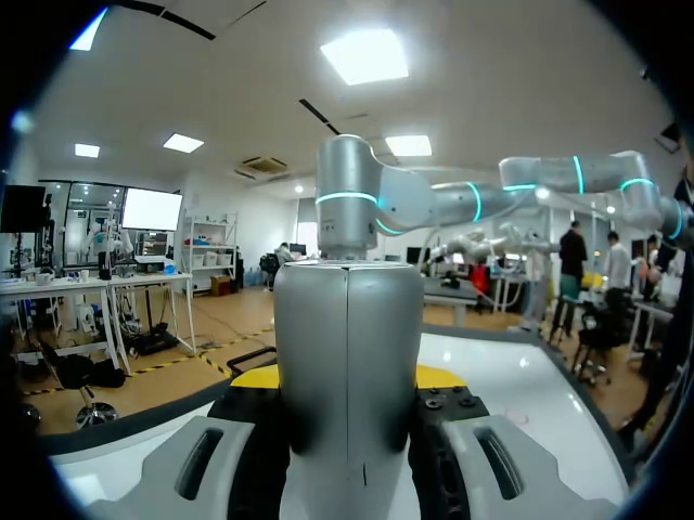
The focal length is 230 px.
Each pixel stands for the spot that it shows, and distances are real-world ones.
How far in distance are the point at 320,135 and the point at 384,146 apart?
0.97 metres

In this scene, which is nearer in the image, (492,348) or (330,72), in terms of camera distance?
(492,348)

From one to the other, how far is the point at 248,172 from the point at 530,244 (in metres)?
4.90

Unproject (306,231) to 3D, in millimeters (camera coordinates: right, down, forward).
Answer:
(-1136, -909, 5561)

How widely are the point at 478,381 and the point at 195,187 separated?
5282mm

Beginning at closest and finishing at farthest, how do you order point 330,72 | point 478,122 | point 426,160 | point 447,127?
point 330,72 → point 478,122 → point 447,127 → point 426,160

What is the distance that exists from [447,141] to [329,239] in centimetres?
320.1

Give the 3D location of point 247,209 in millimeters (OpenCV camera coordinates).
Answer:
(-2491, -1395, 4961)

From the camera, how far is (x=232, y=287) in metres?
4.35

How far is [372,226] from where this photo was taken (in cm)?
33.7

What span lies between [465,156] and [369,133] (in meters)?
1.58

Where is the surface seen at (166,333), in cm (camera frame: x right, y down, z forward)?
(-196.2, 68.9, 176.5)

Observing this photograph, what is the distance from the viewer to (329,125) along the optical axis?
2.52 meters

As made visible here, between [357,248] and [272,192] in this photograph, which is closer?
[357,248]

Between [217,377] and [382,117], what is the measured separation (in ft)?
10.26

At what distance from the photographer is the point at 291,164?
12.816ft

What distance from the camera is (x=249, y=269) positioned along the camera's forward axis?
5128 mm

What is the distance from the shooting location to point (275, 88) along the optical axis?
170.7 cm

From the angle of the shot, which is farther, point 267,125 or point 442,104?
point 267,125

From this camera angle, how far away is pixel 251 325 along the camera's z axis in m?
2.66

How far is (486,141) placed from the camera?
237.8cm

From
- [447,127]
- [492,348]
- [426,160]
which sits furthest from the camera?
[426,160]

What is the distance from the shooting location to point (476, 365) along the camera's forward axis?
427 mm
